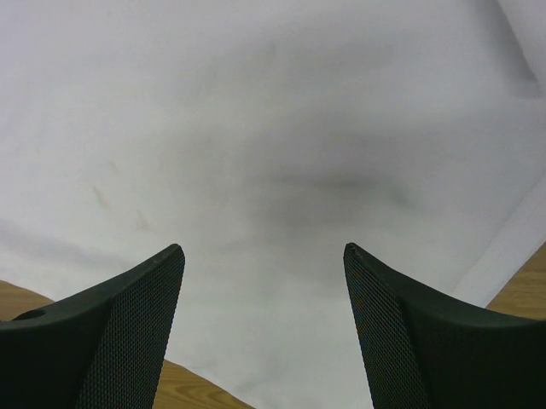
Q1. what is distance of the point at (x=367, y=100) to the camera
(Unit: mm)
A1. 159 mm from the camera.

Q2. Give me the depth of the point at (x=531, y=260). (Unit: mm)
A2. That's 168 mm.

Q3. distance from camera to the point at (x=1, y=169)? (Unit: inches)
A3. Close to 9.2 in.

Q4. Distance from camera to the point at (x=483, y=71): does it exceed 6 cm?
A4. yes

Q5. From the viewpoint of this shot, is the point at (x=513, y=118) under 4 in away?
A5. no

